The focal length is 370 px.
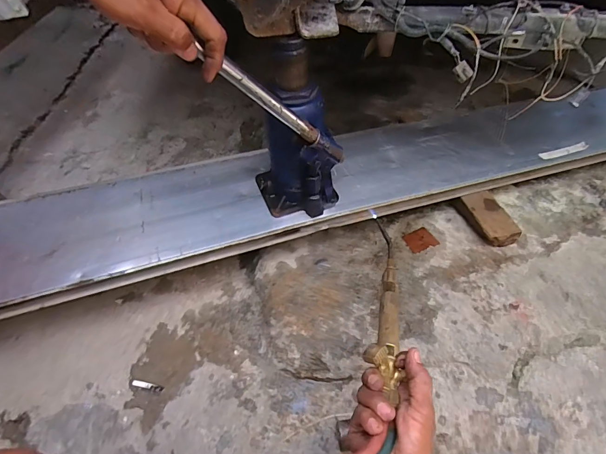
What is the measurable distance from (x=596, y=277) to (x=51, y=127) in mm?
1383

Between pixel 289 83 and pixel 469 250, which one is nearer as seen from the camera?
pixel 289 83

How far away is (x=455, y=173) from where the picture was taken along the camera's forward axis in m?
0.70

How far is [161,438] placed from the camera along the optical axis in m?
0.56

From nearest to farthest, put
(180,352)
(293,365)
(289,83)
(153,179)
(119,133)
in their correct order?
(289,83) → (293,365) → (180,352) → (153,179) → (119,133)

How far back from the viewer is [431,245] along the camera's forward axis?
0.70 meters

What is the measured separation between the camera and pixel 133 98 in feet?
4.01

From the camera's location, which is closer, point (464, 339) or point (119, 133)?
point (464, 339)

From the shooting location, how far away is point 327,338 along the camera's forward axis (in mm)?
594

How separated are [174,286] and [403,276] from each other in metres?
0.43

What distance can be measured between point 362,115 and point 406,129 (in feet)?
0.75

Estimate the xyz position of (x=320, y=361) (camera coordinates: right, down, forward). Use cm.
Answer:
(3.0, 21.1, 58.4)

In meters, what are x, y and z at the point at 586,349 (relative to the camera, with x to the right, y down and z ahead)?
(0.464, 0.200, 0.566)

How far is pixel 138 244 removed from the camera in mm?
627

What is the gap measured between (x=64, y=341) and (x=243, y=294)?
0.31 m

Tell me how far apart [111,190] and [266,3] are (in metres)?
0.45

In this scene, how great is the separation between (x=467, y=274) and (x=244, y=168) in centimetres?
45.7

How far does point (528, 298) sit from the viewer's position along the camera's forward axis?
0.59 m

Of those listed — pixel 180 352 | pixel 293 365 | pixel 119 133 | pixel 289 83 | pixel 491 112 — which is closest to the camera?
pixel 289 83

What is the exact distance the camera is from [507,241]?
0.66 meters

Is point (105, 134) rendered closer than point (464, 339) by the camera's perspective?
No

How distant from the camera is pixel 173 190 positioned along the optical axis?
69.2 cm

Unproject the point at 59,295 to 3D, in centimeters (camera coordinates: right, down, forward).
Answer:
(-36.1, 10.2, 59.9)
